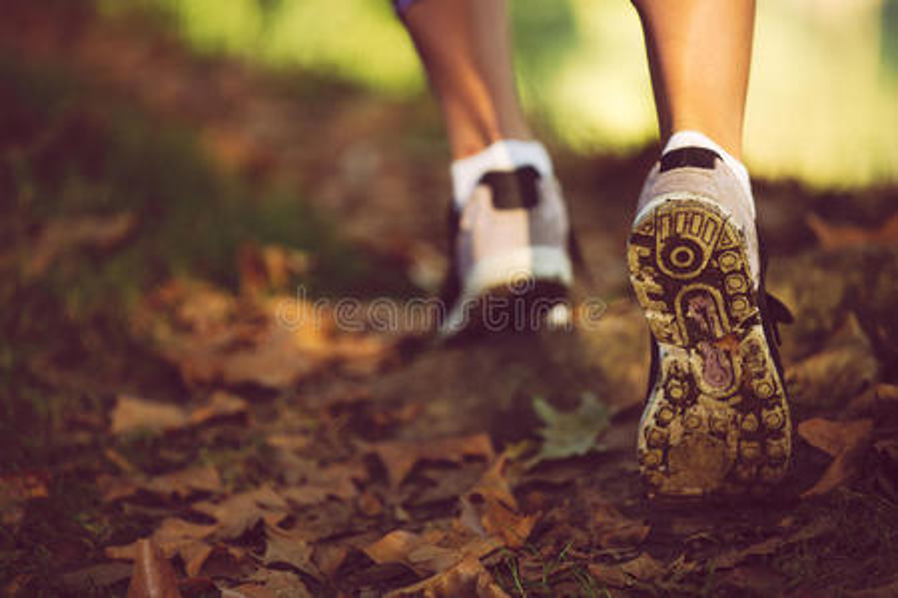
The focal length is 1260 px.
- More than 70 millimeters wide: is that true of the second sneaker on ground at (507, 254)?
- Yes
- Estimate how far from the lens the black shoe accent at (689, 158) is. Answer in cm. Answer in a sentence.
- The black shoe accent at (689, 158) sits 75.7 centimeters from the camera.
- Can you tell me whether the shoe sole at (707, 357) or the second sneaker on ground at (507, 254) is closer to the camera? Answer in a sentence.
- Of the second sneaker on ground at (507, 254) and the shoe sole at (707, 357), the one nearer the lens is the shoe sole.
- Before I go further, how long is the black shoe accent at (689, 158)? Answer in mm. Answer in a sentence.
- At full length, the black shoe accent at (689, 158) measures close to 35 millimeters.
